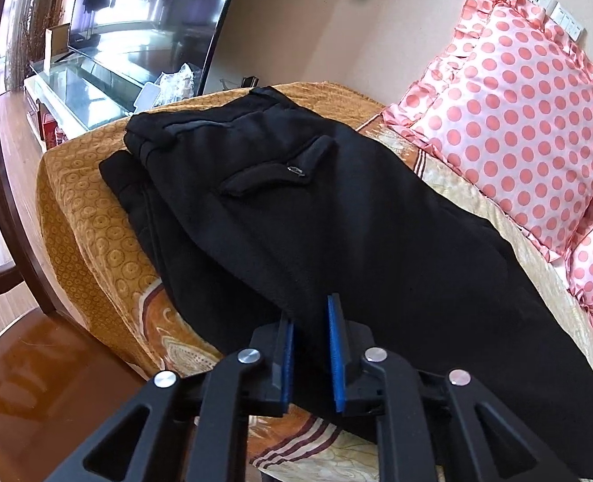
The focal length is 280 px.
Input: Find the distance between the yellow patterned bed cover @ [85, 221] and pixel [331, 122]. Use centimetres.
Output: 22.3
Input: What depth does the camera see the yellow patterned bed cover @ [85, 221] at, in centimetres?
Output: 12.4
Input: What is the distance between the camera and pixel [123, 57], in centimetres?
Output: 65.4
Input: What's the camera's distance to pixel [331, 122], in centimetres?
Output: 24.6
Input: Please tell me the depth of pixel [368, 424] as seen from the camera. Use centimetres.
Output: 9.9
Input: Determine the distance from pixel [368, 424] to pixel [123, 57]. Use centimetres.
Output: 111.6
